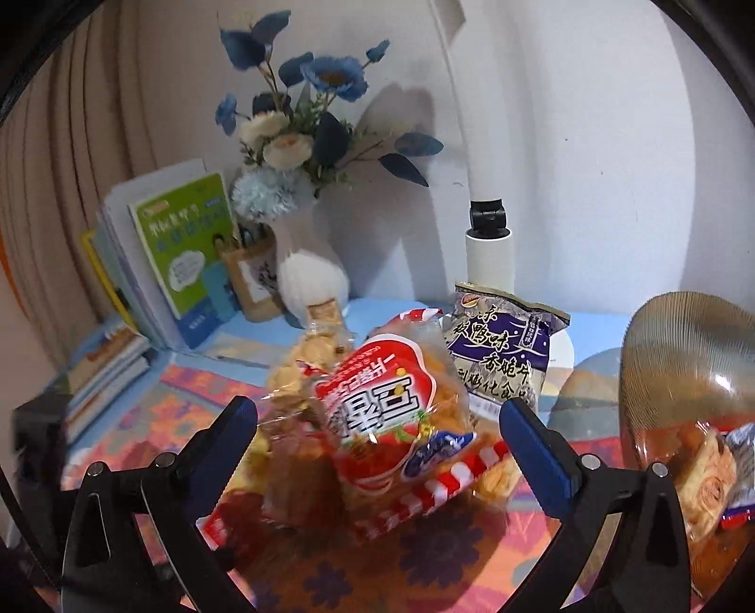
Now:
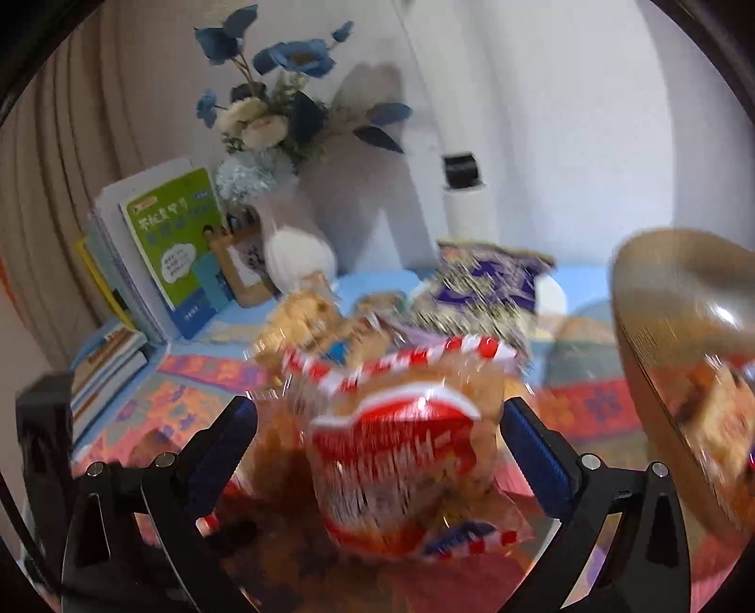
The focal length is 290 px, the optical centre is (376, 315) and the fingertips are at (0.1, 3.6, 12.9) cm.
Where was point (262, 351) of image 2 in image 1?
[278, 390]
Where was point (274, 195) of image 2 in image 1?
[292, 218]
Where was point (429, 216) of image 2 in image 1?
[447, 250]
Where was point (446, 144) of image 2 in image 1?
[475, 186]
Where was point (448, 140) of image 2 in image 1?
[478, 183]
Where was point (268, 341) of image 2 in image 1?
[284, 384]
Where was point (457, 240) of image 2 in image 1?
[475, 286]
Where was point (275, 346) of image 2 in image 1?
[291, 390]
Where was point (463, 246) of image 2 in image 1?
[481, 293]
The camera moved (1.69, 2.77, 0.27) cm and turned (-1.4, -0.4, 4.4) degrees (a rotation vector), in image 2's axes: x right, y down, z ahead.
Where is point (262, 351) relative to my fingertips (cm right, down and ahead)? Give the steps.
Same point in image 1: (278, 390)
Lens distortion: small
With the camera's turn undone = (278, 390) rotated by (1.4, 0.4, -4.4) degrees = (287, 389)
Shift in y = 389 - 351 = 38 px
Pixels from centre = 389 - 315 = 74 px
Depth = (focal length * move down - pixels from centre * move ahead) / shift = (290 * 2.77 - 74 * 0.27) / 38 = (803.3 - 19.98) / 38 = 783.32 / 38 = 20.6 cm
Right of the camera ≈ -8.6 cm
Down from the camera ≈ 2.7 cm
Offset = (right, down, depth) - fingertips = (-8.6, 2.7, 20.6) - (0.1, 3.6, 12.9) = (-8.7, -0.9, 7.7) cm
Between the fingers? no
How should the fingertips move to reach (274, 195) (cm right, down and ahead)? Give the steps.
Same point in image 1: (292, 218)
Lens distortion: too large to triangulate
Depth by eye ≈ 29.2 cm
Right of the camera ≈ -11.5 cm
Down from the camera ≈ -13.5 cm
Offset = (right, down, depth) - fingertips = (-11.5, -13.5, 29.2) - (0.1, 3.6, 12.9) = (-11.6, -17.1, 16.3) cm
Between the fingers? no
